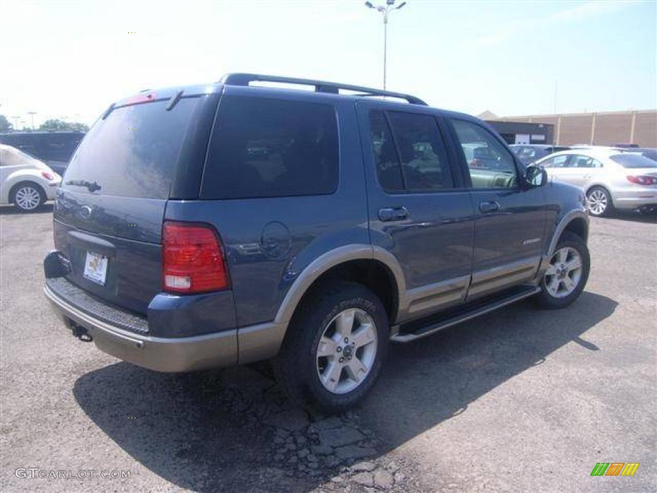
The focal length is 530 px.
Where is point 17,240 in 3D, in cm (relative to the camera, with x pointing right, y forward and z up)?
(-517, 874, 10)

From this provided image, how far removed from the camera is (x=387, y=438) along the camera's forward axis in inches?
121

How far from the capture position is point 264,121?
9.58 ft

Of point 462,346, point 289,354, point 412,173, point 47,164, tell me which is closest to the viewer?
point 289,354

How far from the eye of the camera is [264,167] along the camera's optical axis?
2859mm

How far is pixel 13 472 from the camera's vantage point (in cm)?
271

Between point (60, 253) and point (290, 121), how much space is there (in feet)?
6.07

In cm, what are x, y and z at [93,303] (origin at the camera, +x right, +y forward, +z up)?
(-138, 309, -34)

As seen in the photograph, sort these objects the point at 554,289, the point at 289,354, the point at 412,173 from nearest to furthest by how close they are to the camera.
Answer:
1. the point at 289,354
2. the point at 412,173
3. the point at 554,289

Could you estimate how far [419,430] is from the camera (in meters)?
3.16

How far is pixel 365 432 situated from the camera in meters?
3.15

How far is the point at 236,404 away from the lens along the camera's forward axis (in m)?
3.41

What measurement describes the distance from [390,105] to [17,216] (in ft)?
35.5

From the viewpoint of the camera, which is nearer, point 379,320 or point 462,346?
point 379,320

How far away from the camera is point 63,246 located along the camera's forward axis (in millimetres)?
3486

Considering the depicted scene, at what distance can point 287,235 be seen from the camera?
283 centimetres

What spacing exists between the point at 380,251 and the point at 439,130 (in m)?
1.27

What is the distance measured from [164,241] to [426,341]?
268 centimetres

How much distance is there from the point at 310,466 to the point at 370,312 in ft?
3.33

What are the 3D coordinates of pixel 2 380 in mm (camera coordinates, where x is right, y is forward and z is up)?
(-2280, 3672, -939)

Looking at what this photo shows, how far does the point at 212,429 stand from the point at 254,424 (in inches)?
9.7

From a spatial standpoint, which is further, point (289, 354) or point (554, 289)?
point (554, 289)
